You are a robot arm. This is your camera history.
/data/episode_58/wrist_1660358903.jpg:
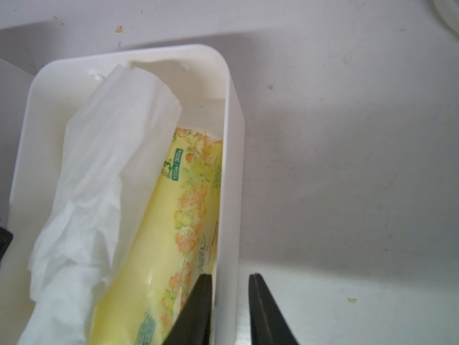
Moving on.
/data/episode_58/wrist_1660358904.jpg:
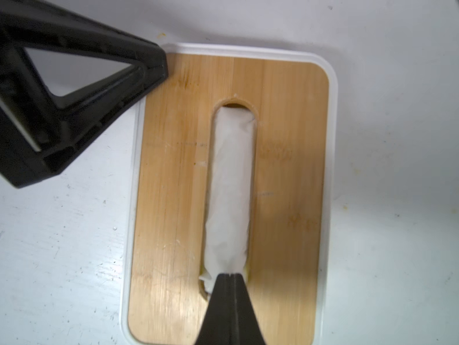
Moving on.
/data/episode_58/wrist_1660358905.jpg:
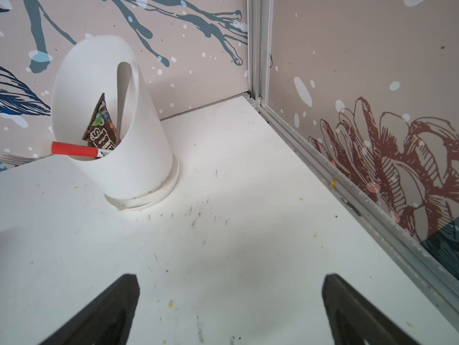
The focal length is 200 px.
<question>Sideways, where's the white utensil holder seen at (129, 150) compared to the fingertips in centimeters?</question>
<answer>11.3cm to the left, approximately.</answer>
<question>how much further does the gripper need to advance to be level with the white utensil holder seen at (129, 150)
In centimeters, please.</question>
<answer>14.6cm from the fingertips.</answer>
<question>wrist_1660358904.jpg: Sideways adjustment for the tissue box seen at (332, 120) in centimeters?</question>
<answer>About 6.4cm to the right, I think.</answer>
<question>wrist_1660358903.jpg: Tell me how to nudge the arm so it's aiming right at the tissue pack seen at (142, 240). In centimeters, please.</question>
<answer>Move 4.4cm to the left and 1.5cm up.</answer>
